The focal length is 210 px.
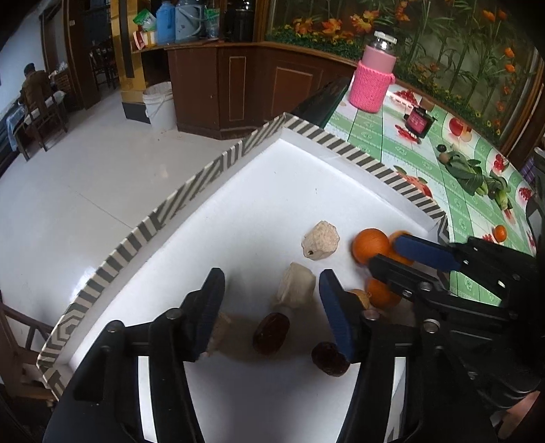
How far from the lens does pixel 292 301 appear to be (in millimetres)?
134

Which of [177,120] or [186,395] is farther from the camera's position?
[177,120]

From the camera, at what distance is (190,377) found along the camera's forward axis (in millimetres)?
101

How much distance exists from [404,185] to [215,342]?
0.23m

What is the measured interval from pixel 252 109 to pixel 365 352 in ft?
5.15

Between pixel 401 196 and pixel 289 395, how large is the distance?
0.22 metres

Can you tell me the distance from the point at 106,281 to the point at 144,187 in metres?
1.29

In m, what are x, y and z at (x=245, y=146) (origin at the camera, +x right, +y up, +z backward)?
(-0.024, 0.068, -0.184)

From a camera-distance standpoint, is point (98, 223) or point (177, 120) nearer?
point (98, 223)

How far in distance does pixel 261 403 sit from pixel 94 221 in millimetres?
1403

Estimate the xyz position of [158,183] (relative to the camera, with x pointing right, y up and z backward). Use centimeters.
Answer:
(-71.2, 24.0, -118.6)

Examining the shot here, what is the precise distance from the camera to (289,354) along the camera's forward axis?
12.1cm

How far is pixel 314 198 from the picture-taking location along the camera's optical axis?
0.20m

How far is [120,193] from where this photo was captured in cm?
111.3

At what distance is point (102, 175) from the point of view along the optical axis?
1.19 meters

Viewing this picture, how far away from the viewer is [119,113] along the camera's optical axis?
173.3cm

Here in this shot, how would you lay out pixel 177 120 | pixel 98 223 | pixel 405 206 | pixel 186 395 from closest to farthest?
pixel 186 395 < pixel 405 206 < pixel 98 223 < pixel 177 120

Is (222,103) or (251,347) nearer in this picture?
(251,347)

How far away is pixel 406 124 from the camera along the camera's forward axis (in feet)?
1.25

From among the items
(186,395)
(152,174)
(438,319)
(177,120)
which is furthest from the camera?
(177,120)

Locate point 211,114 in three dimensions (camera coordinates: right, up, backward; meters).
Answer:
(-0.426, 0.746, -1.306)

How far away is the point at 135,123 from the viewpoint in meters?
1.58
